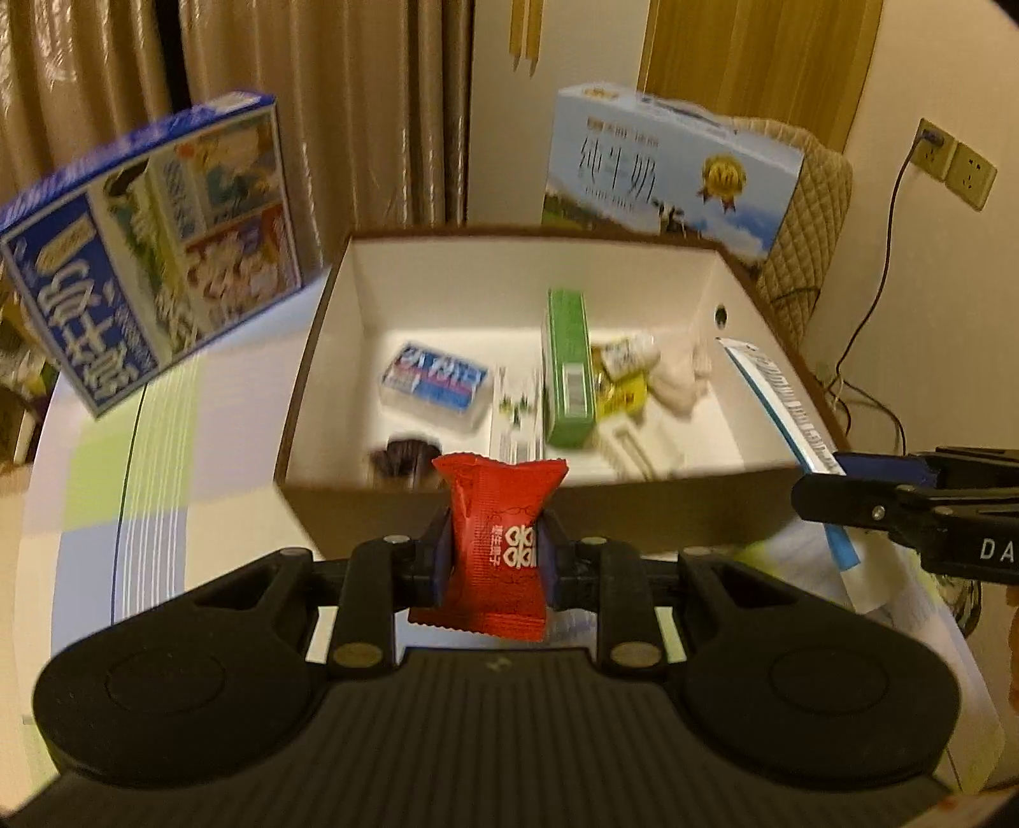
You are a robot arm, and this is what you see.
A hand reaching in from which edge of the photo is more likely to knock the brown cardboard box at [679, 509], right or left?
=> right
If this photo were rotated 180 degrees, would the light-blue milk case at [668, 172] end up right of centre?
=> no
